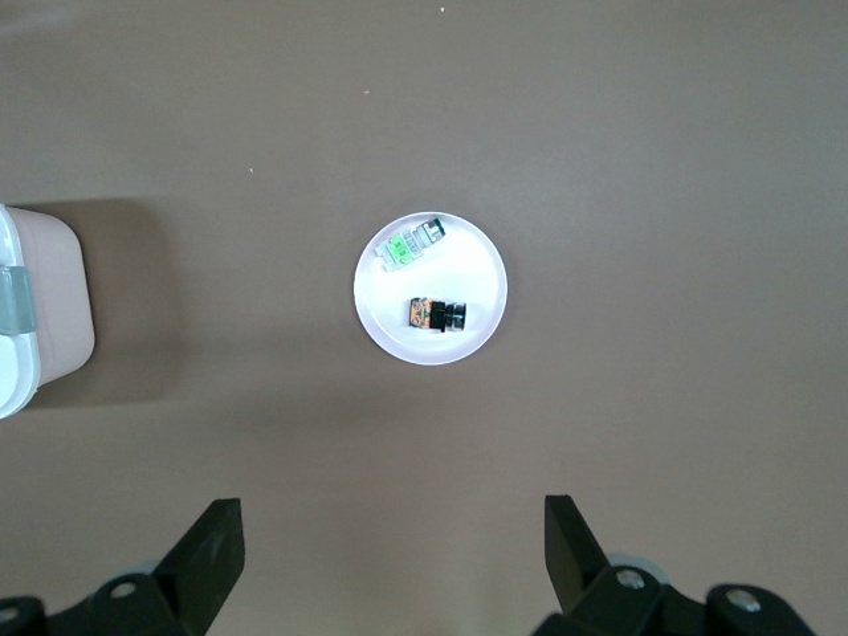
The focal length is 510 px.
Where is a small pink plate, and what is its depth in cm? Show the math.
Position in the image: (482, 266)
Opposite edges: (376, 234), (484, 342)
Size in the image = √((484 − 376)² + (342 − 234)²) = 153 px
True size ≈ 18.4 cm
Distance = focal length × true size / size in the image = 510 × 18.4 / 153 = 61.3 cm
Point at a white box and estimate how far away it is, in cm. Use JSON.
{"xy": [40, 304], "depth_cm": 53.3}
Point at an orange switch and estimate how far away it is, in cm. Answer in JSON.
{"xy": [437, 314], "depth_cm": 62.3}
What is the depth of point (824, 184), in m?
0.615
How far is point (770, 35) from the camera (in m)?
0.594
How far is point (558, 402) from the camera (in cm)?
65.3
